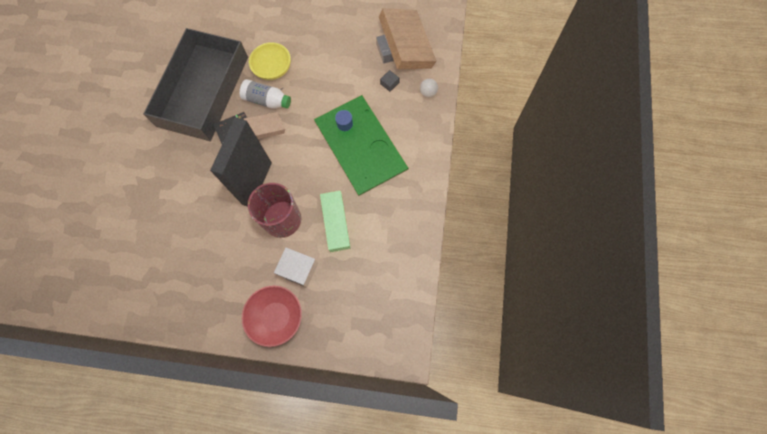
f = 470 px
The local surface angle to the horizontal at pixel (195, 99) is 0°.
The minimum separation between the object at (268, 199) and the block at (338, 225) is 2.0 inches.
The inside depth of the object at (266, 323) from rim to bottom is 1.2 inches.
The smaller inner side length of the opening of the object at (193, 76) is 5.4 inches.
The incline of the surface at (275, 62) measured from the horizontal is 0°.
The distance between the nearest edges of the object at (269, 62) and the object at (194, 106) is 0.8 inches.
